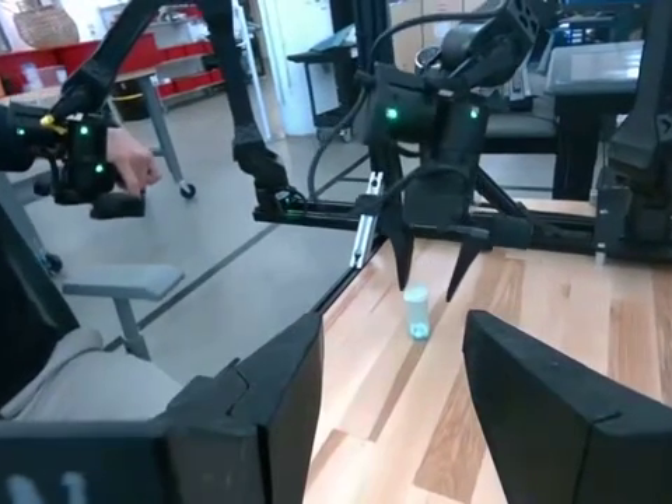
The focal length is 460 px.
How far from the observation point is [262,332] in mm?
1971

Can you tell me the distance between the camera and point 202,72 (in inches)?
241.33

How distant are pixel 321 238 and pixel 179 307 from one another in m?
0.890

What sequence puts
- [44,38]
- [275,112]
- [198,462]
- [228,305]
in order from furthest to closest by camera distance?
[275,112] > [44,38] > [228,305] > [198,462]

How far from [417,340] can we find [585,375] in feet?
1.472

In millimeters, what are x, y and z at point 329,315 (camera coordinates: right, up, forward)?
(-7, -81, 577)

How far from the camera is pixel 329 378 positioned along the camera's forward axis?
1.563ft

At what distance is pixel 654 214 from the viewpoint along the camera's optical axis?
0.551 m

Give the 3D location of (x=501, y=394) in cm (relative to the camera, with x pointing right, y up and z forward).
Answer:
(3.1, -2.6, 8.3)

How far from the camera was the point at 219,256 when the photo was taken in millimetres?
2681

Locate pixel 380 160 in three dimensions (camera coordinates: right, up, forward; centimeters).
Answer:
(6.8, 14.0, 69.0)

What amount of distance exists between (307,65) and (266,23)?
1.686 feet

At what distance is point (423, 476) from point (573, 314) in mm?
270

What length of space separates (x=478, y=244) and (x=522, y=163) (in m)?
0.643

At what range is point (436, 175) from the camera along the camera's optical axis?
0.422m

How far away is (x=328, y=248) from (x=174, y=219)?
53.41 inches

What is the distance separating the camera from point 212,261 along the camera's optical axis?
2.638m

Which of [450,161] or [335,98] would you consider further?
[335,98]

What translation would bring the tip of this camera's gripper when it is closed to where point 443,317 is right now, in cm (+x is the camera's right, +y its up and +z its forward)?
(11.4, -5.9, 43.1)

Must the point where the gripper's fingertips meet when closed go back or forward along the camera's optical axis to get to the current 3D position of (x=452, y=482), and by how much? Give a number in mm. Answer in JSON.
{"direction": "forward", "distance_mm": 245}

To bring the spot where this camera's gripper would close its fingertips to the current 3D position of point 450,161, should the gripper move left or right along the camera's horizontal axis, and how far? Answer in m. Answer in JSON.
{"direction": "right", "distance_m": 0.094}

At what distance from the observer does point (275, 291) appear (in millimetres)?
2250

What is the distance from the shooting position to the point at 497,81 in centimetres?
41.2

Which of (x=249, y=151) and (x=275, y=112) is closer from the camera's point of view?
(x=249, y=151)

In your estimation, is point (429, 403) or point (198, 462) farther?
point (429, 403)

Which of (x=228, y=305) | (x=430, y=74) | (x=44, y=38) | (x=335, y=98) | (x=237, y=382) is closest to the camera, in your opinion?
(x=237, y=382)

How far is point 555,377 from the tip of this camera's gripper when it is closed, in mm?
43
